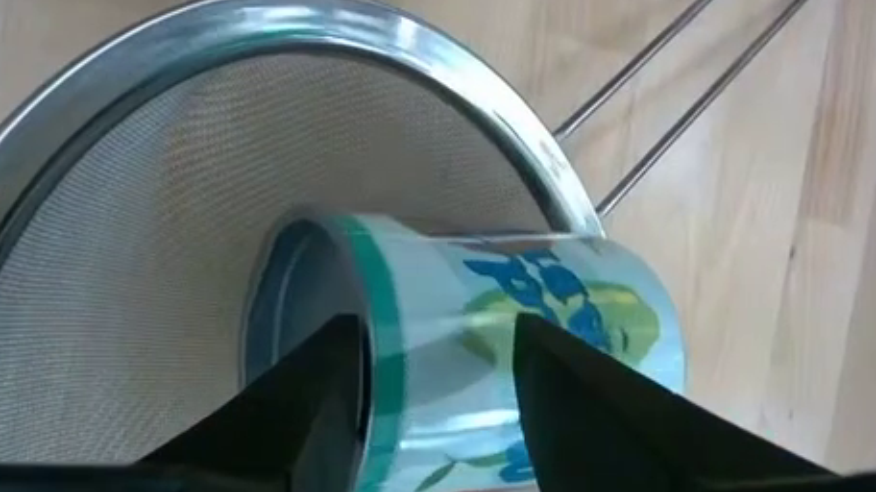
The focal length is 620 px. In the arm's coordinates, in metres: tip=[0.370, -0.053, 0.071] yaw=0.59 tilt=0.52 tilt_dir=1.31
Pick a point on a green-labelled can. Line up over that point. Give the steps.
Green-labelled can: pixel (496, 348)
Where the gripper would land: (434, 338)
Error right in the image ≈ 0.011 m
Error up in the image ≈ -0.002 m
Image right, in the arm's axes = (cos(yaw), sin(yaw)) = (cos(0.59), sin(0.59)) = (0.831, 0.556)
Image up, in the arm's axes = (-sin(yaw), cos(yaw)) = (-0.556, 0.831)
Move = error right · image right + error up · image up = 0.011 · (0.831, 0.556) + (-0.002) · (-0.556, 0.831) = (0.010, 0.004) m
New position = tip + move = (0.370, -0.053) + (0.010, 0.004) = (0.380, -0.049) m
Distance to move = √(0.010² + 0.004²) = 0.011 m
Lined up before moving (within 0.02 m)? 0.011 < 0.02, so yes
